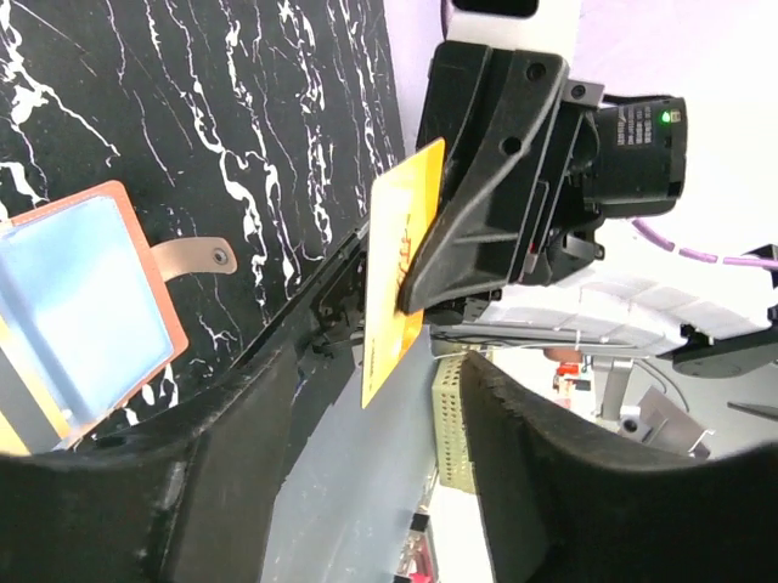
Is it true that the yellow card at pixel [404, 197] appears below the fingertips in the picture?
No.
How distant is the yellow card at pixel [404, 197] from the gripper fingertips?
Around 5.0 centimetres to the yellow card at pixel [404, 197].
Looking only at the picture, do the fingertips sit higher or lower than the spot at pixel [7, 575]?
The fingertips are higher in the picture.
